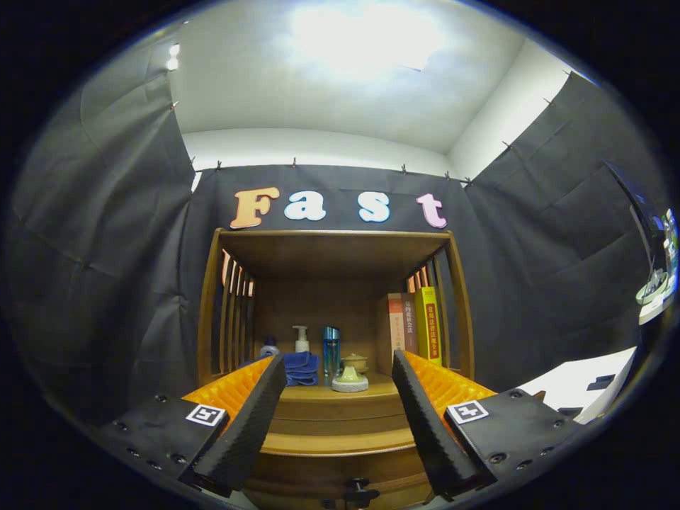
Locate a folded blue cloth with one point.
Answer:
(300,368)

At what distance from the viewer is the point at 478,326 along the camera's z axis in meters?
0.98

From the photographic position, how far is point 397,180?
1229 mm

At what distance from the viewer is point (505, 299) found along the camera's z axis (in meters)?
0.93

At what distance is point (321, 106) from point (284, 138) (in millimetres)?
448

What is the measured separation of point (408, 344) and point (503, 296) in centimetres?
81.6

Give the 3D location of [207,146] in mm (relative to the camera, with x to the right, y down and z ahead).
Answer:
(-1057, -1019, 1443)

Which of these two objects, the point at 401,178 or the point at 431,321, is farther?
the point at 401,178

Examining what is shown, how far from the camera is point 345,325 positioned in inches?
25.71

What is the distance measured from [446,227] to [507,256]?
391mm

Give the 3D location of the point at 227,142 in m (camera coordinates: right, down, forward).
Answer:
(-0.898, -1.048, 1.497)

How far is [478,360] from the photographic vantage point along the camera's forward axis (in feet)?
2.99

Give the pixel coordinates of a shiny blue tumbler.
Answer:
[331,348]

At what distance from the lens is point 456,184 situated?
4.347 feet

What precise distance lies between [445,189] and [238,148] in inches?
59.82

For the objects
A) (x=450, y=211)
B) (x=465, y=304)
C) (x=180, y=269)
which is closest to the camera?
(x=465, y=304)

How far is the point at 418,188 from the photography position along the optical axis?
1.24 metres

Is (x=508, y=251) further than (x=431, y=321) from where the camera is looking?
Yes

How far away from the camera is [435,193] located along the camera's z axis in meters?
1.25

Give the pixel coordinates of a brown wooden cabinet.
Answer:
(336,424)
